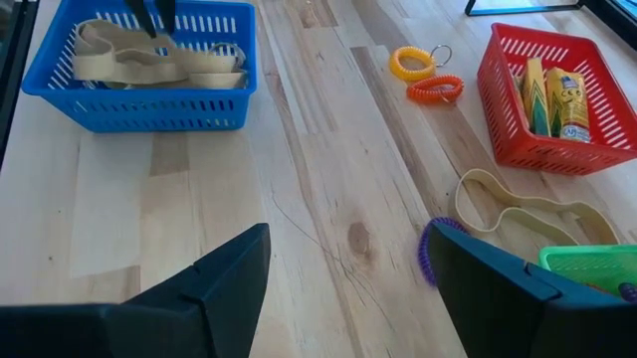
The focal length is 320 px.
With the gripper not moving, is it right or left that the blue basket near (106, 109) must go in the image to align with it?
Right

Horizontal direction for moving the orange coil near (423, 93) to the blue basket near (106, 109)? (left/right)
Left

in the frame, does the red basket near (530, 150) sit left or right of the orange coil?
Right

